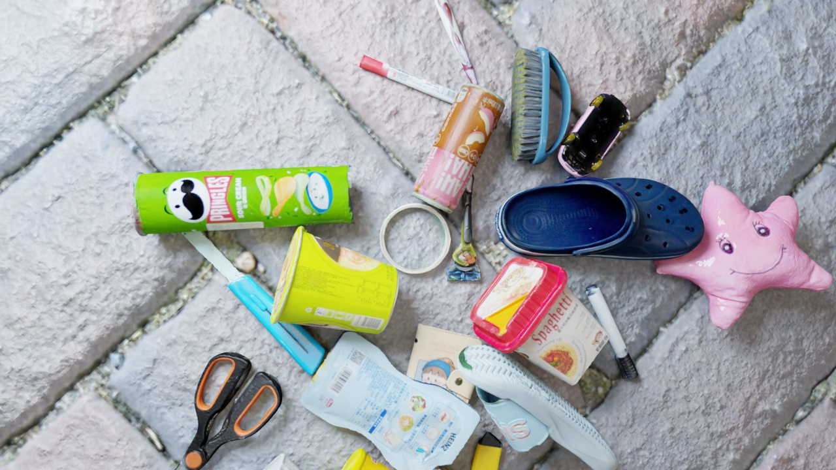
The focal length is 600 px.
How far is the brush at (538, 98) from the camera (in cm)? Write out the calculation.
Edges: (540, 46), (537, 164)
True span across the view ~ 14.4 cm
Span in pixels = sqrt((540 - 537)**2 + (164 - 46)**2) = 118 px
Depth = focal length * true span / span in pixels = 600 * 14.4 / 118 = 73.2 cm
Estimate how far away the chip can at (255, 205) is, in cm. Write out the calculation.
Edges: (133, 205), (348, 192)
True span across the view ~ 24.3 cm
Span in pixels = sqrt((348 - 133)**2 + (205 - 192)**2) = 215 px
Depth = focal length * true span / span in pixels = 600 * 24.3 / 215 = 67.8 cm
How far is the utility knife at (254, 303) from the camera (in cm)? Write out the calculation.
Edges: (186, 231), (319, 364)
True span across the view ~ 21.9 cm
Span in pixels = sqrt((319 - 186)**2 + (364 - 231)**2) = 188 px
Depth = focal length * true span / span in pixels = 600 * 21.9 / 188 = 69.9 cm
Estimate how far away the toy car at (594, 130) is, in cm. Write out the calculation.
Edges: (620, 100), (567, 171)
True span across the view ~ 11.2 cm
Span in pixels = sqrt((620 - 567)**2 + (171 - 100)**2) = 89 px
Depth = focal length * true span / span in pixels = 600 * 11.2 / 89 = 75.5 cm
